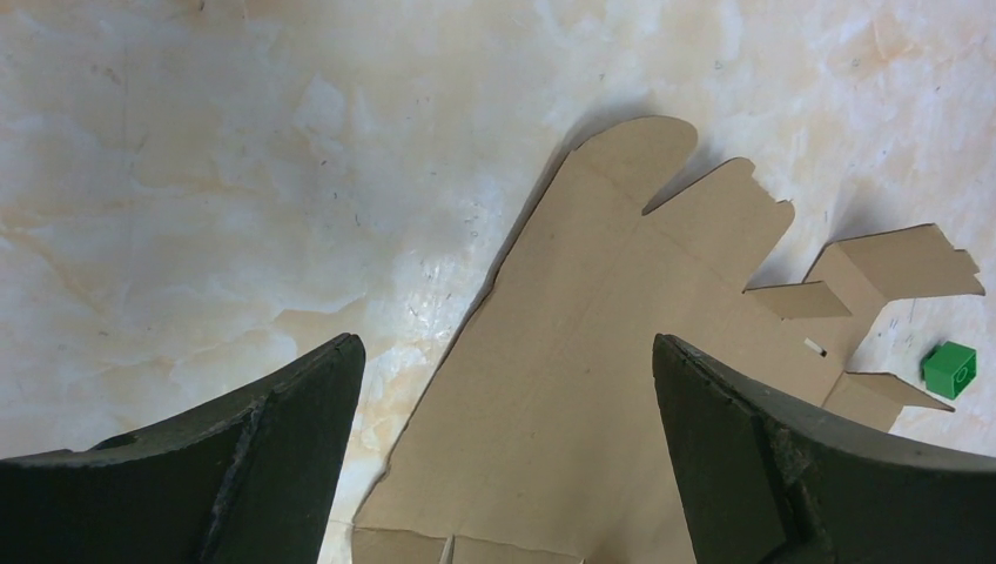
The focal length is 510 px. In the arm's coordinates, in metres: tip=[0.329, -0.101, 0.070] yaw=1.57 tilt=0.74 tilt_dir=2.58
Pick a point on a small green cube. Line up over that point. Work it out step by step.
Small green cube: pixel (949, 363)
Where the gripper would land: (442, 297)
Gap right in the image ≈ 0.409 m
Gap up in the image ≈ -0.105 m
Image right, in the arm's axes = (cos(yaw), sin(yaw)) = (cos(1.57), sin(1.57)) = (0.001, 1.000)
Image up, in the arm's axes = (-sin(yaw), cos(yaw)) = (-1.000, 0.001)
Move = gap right × image right + gap up × image up = 0.409 × (0.001, 1.000) + (-0.105) × (-1.000, 0.001) = (0.105, 0.409) m
Target = tip + move = (0.329, -0.101) + (0.105, 0.409) = (0.434, 0.308) m
Distance to move = √(0.105² + 0.409²) = 0.422 m
Lined up before the move (within 0.02 m)? 0.422 ≥ 0.02, so no
